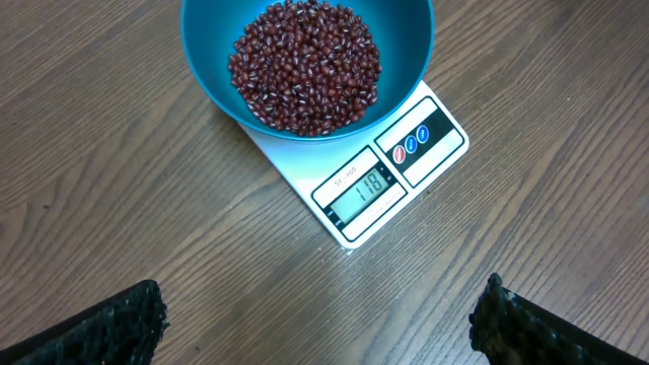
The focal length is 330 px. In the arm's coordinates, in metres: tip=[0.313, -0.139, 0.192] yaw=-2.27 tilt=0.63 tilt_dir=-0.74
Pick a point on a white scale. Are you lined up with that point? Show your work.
White scale: at (357, 175)
Going straight down, the gripper lands at: (317, 261)
Error right in the image ≈ 0.033 m
Error up in the image ≈ 0.074 m
Image right, in the arm's axes = (cos(yaw), sin(yaw)) = (cos(-2.27), sin(-2.27)) = (-0.644, -0.765)
Image up, in the arm's axes = (-sin(yaw), cos(yaw)) = (0.765, -0.644)
Move = error right · image right + error up · image up = 0.033 · (-0.644, -0.765) + 0.074 · (0.765, -0.644) = (0.035, -0.073) m
Goal = tip + move = (0.313, -0.139) + (0.035, -0.073) = (0.348, -0.212) m
Distance to move = √(0.035² + (-0.073)²) = 0.081 m
Lined up (within 0.02 m)? 0.081 ≥ 0.02, so no
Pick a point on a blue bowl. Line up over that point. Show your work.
Blue bowl: at (400, 20)
Going straight down, the gripper lands at: (317, 261)
Error right in the image ≈ 0.060 m
Error up in the image ≈ 0.182 m
Image right, in the arm's axes = (cos(yaw), sin(yaw)) = (cos(-2.27), sin(-2.27)) = (-0.644, -0.765)
Image up, in the arm's axes = (-sin(yaw), cos(yaw)) = (0.765, -0.644)
Move = error right · image right + error up · image up = 0.060 · (-0.644, -0.765) + 0.182 · (0.765, -0.644) = (0.101, -0.163) m
Goal = tip + move = (0.313, -0.139) + (0.101, -0.163) = (0.414, -0.302) m
Distance to move = √(0.101² + (-0.163)²) = 0.192 m
Lined up already (within 0.02 m)? 0.192 ≥ 0.02, so no
